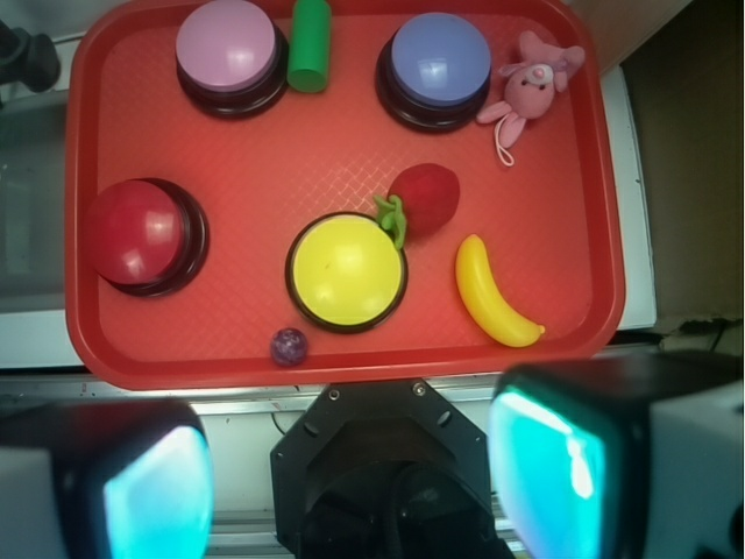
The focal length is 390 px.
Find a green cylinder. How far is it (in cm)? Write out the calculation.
Location: (311, 46)
Edges: (290, 45), (329, 47)
Size in the image = √((329 − 290)² + (47 − 45)²) = 39 px
Physical size ≈ 2.9 cm
Distance = focal length × physical size ÷ size in the image = 390 × 2.9 ÷ 39 = 29.0 cm
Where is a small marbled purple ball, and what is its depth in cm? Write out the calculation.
Location: (289, 346)
Edges: (289, 327), (289, 366)
Size in the image = 366 − 327 = 39 px
Physical size ≈ 2.7 cm
Distance = focal length × physical size ÷ size in the image = 390 × 2.7 ÷ 39 = 27.0 cm
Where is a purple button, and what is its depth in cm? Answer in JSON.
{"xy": [439, 59], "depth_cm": 25.9}
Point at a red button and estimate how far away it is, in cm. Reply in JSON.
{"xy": [132, 230], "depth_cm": 24.1}
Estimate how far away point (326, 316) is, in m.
0.26
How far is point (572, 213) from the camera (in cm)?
29.4
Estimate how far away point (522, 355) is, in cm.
27.4
